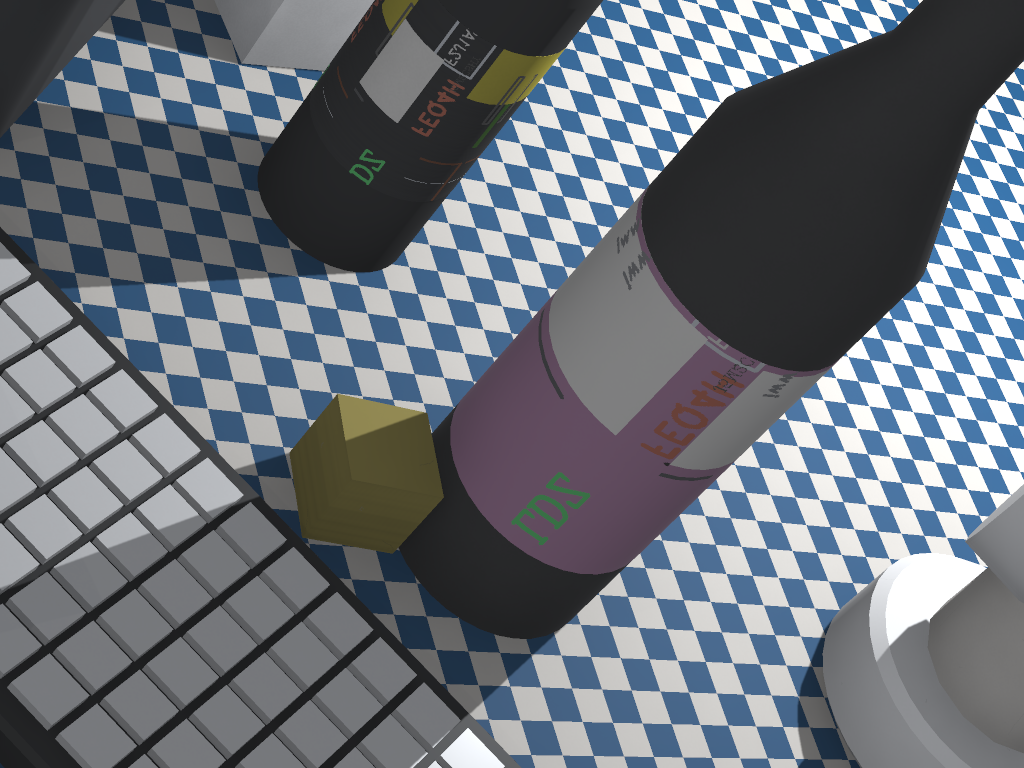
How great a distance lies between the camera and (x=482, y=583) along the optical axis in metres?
0.762

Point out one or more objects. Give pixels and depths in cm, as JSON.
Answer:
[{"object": "block", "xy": [365, 474], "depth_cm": 74.2}]

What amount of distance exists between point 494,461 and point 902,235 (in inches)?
6.02

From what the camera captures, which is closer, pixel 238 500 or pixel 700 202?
pixel 700 202

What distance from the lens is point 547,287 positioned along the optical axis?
0.901 metres

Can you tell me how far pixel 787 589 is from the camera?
2.856 feet

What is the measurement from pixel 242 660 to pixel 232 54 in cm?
27.6

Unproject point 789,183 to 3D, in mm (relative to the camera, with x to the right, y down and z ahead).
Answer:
(75, -54, 653)

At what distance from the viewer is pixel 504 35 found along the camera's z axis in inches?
30.19

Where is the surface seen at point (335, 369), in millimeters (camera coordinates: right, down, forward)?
(-60, -5, 813)

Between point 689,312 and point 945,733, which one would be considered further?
point 945,733

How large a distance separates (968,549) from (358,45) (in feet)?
1.065

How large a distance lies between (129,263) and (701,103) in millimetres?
331

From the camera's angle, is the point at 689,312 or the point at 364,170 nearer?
the point at 689,312

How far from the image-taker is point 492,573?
758 mm

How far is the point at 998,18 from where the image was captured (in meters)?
0.622

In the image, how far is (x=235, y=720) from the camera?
2.227ft

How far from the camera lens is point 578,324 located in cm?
71.0
